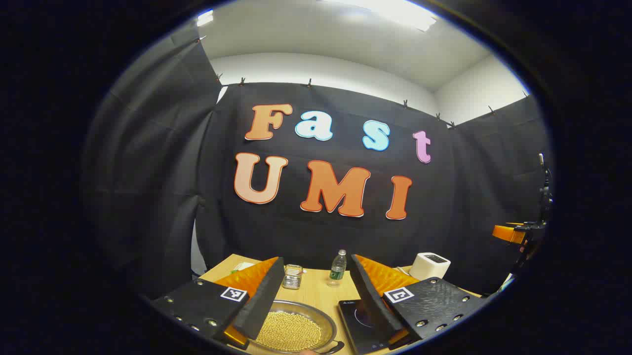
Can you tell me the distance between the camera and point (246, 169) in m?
0.879

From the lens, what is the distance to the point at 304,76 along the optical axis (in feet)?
3.443

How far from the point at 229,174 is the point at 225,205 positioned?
22.3 centimetres

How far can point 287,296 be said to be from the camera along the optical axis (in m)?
0.447

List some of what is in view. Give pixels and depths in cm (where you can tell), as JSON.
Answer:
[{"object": "worktop", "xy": [316, 291], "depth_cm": 50.7}, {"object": "pot", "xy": [291, 329]}, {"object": "induction cooktop", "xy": [360, 321]}]

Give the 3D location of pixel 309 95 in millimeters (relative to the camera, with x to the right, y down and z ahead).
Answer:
(-42, -648, 922)

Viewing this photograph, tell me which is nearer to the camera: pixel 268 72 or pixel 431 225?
pixel 431 225

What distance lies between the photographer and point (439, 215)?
87.5 centimetres

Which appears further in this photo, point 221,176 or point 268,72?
point 268,72

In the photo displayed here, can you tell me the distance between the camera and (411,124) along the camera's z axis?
0.922m

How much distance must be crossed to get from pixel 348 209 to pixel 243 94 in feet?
3.801

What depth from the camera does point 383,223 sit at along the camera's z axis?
0.868 m

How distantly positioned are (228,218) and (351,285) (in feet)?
2.714

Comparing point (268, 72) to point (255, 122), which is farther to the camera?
point (268, 72)

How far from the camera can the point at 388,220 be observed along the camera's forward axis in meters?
0.869

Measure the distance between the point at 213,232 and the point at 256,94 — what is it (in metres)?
1.112

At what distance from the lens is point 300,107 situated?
914 mm

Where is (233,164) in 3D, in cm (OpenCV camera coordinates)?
(-51.2, -11.1, 88.4)
